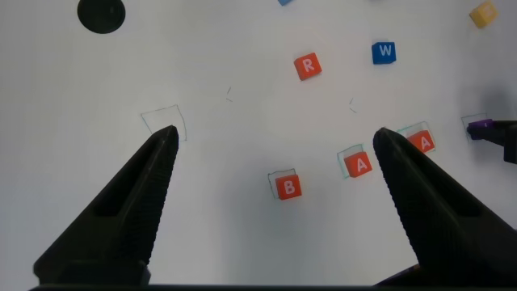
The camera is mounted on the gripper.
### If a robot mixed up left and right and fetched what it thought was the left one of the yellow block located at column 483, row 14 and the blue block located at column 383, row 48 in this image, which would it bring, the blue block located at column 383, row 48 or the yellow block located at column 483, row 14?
the yellow block

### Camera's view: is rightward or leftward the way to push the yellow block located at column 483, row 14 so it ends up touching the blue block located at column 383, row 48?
leftward

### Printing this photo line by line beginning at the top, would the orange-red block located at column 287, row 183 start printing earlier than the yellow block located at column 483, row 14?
no

